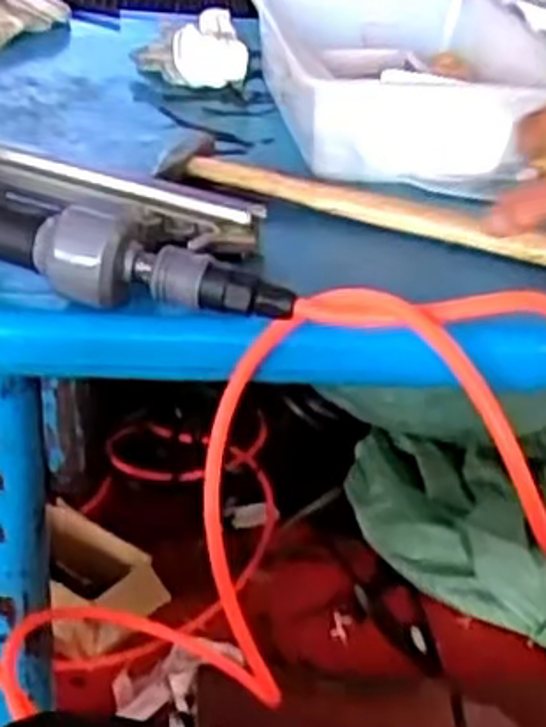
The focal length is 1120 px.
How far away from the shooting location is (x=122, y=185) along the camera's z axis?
660 mm

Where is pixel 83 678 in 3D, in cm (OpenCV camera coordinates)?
(-17.1, 28.4, 100.7)

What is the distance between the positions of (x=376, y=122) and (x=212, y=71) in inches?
8.63

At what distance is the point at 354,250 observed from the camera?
0.715 m

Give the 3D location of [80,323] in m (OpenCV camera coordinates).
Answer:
(-0.101, -0.021, 0.582)

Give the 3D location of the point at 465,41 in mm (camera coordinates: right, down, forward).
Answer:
(181, -303, 1049)

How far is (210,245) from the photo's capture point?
2.085 ft

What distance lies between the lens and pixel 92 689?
1.009 m

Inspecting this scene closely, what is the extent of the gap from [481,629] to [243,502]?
290 mm

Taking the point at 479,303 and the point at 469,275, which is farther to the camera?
the point at 469,275

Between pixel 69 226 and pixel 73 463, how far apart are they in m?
0.661

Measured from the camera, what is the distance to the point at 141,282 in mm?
578

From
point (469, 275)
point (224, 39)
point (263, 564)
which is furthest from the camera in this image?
point (263, 564)

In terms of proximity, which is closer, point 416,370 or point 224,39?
point 416,370

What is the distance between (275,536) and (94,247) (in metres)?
0.703

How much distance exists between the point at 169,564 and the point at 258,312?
66.7 cm

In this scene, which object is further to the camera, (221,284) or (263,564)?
(263,564)

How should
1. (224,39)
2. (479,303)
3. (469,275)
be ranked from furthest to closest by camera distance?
(224,39)
(469,275)
(479,303)

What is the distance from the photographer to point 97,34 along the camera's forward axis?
1015mm

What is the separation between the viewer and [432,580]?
3.741 feet

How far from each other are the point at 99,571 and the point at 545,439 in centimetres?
49.4

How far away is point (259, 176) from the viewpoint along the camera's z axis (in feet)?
2.405

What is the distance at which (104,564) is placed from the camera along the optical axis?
3.594 feet
